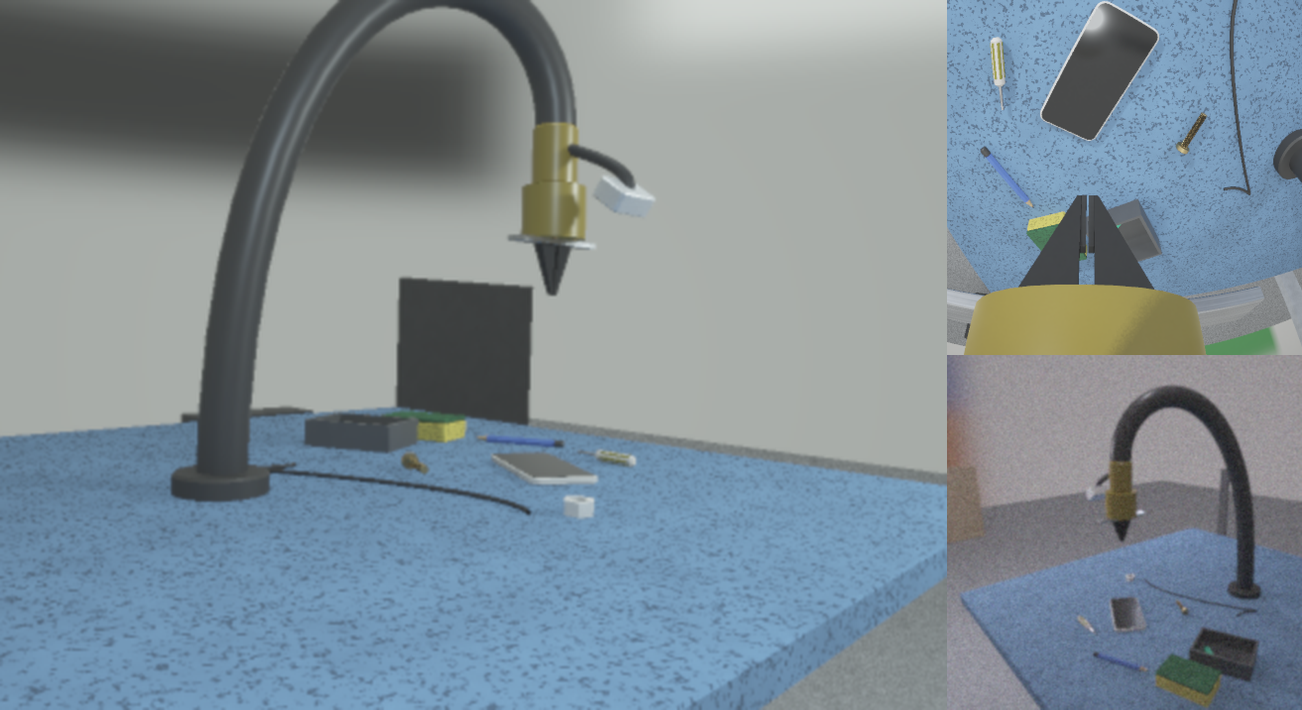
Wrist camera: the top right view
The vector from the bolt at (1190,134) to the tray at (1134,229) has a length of 7.9 inches.
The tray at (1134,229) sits 17.7 inches from the camera.
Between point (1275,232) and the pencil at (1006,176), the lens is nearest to the pencil at (1006,176).
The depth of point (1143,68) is 11.0 inches.
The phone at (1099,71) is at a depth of 10.5 inches.
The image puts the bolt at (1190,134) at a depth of 13.0 inches.
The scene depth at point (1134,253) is 18.6 inches.
